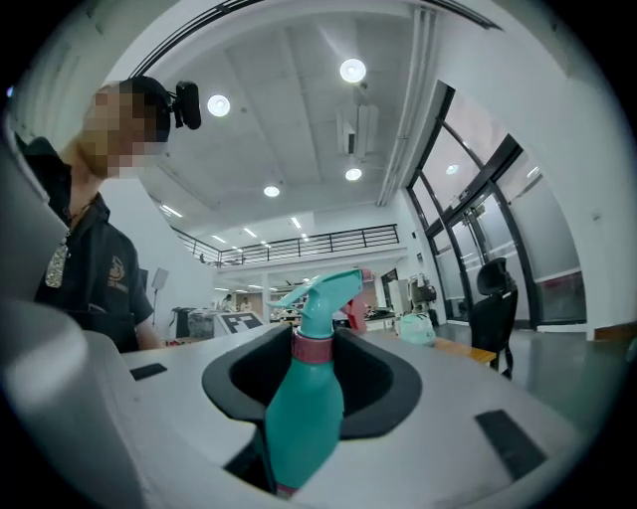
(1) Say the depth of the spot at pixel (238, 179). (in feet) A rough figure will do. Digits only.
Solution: 14
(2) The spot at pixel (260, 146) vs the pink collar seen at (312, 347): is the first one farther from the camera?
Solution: yes
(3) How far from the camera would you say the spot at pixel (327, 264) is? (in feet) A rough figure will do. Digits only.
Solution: 15
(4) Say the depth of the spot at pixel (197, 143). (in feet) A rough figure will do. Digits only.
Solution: 9
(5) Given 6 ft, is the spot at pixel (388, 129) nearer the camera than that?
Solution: no
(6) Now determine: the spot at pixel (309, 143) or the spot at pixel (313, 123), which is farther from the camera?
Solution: spot at pixel (309, 143)
